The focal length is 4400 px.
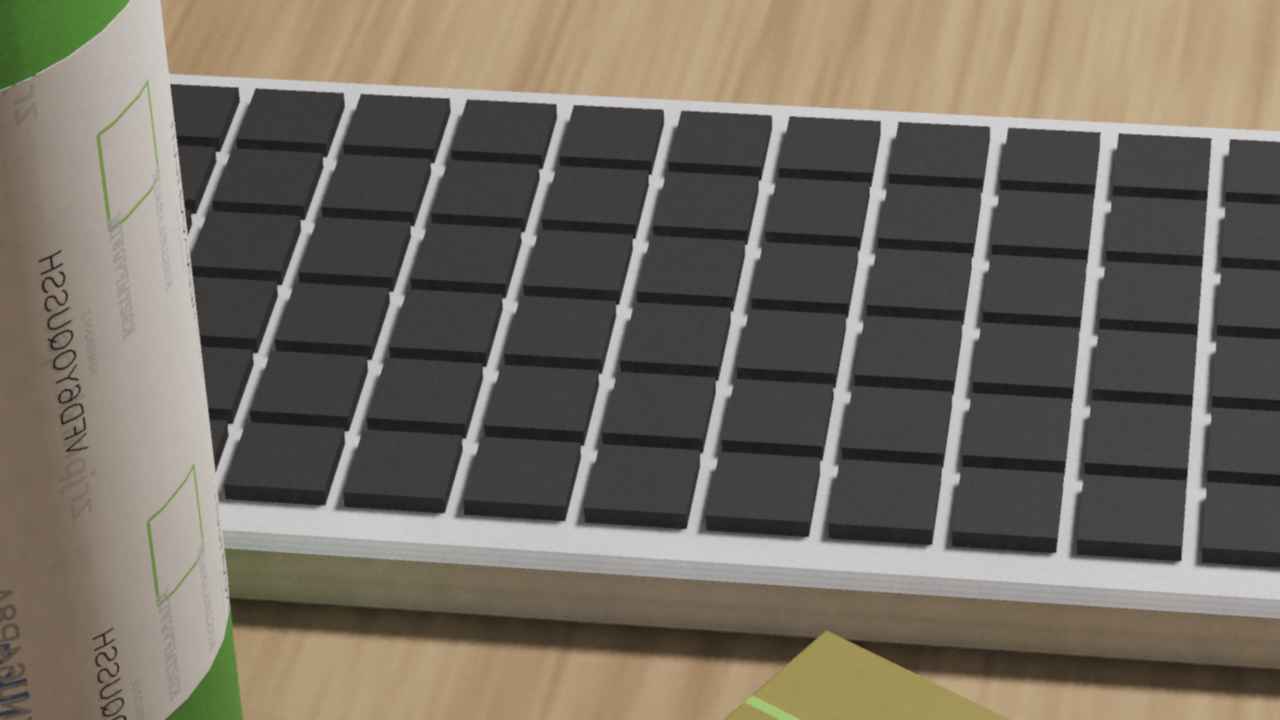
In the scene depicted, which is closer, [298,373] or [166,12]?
[298,373]

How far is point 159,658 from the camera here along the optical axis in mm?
603

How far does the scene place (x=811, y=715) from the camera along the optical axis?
0.623 m

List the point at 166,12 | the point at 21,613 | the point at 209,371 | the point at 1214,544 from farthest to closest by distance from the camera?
the point at 166,12, the point at 209,371, the point at 1214,544, the point at 21,613

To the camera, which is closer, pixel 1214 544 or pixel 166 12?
pixel 1214 544

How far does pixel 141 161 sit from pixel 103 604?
0.064 meters

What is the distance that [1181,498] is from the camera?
67.7 centimetres

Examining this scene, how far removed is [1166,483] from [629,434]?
0.085 m

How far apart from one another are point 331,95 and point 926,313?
12.2 cm

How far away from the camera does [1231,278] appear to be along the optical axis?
0.723 meters

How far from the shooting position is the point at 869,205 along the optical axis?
2.454 ft

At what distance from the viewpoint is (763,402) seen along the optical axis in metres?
0.700

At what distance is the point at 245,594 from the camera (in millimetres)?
688

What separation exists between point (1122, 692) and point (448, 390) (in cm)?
12.0

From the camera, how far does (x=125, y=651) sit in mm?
596

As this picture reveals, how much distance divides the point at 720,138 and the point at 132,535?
20.1 centimetres

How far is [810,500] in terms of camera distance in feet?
2.230

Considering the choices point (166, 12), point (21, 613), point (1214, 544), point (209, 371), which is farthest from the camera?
point (166, 12)

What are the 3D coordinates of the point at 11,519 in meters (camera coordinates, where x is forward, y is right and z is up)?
(0.572, -0.082, -0.021)

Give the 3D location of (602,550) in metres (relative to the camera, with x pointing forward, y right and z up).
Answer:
(0.677, -0.006, -0.029)

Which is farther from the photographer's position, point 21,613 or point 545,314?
point 545,314

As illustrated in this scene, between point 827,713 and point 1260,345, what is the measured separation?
0.123m

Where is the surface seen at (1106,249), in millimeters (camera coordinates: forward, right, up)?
(730, 77, 18)
